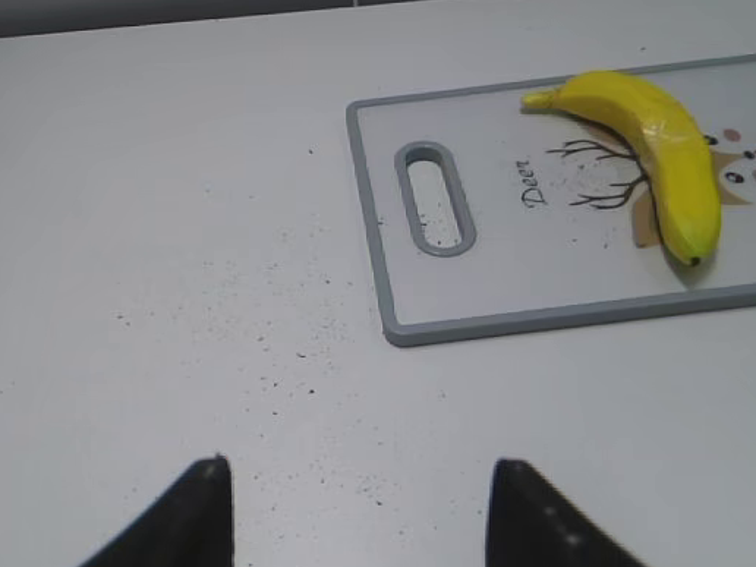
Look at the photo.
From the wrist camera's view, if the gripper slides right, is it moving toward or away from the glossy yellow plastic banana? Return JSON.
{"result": "toward"}
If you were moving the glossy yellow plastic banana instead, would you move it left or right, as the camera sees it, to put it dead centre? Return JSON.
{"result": "left"}
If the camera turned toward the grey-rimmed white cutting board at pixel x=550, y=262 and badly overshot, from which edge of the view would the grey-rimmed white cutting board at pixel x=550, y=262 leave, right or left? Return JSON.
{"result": "left"}
